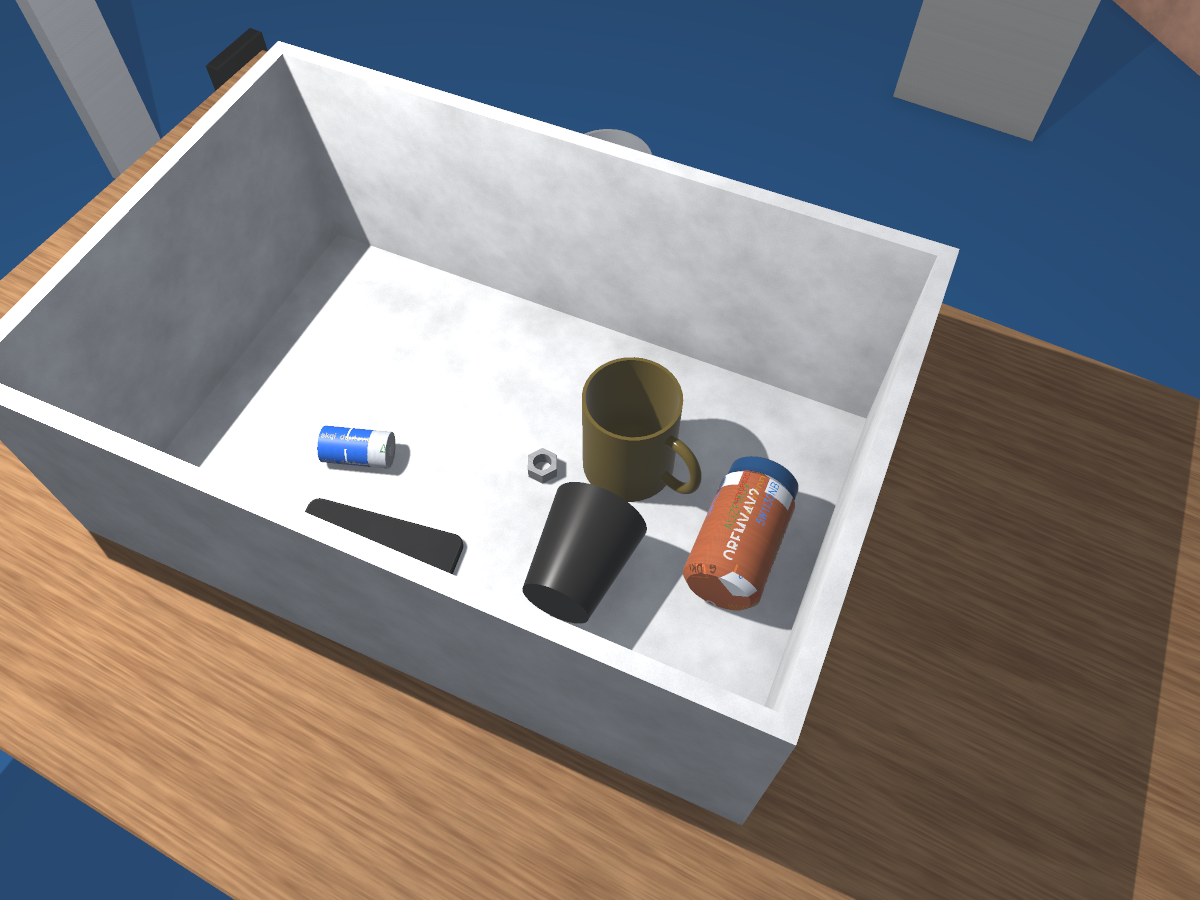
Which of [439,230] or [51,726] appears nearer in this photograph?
[51,726]

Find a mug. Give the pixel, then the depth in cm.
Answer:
(634, 412), 87.1 cm

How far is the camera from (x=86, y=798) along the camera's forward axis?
28.18 inches

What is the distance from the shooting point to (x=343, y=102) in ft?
2.79

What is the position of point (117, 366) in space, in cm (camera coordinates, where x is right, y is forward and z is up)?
(-39.0, 77.9, 6.8)

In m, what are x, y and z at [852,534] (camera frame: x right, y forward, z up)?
(0.155, 0.591, -0.052)

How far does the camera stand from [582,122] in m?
2.53

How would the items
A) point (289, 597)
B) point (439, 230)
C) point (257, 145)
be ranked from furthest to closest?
point (439, 230), point (257, 145), point (289, 597)

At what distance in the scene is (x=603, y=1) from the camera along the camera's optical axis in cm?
281.3

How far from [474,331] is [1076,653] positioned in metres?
0.61

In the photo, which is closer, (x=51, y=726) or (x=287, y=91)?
(x=51, y=726)

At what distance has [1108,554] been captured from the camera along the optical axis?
82.9 centimetres

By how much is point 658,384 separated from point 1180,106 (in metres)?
2.48

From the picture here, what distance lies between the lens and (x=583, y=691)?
0.61 meters

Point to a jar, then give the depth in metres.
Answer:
[742, 534], 0.759 metres

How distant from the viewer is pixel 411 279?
984mm

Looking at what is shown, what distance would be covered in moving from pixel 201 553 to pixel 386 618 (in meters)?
0.18

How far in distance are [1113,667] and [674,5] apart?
2514mm

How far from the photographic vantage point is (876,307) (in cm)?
78.0
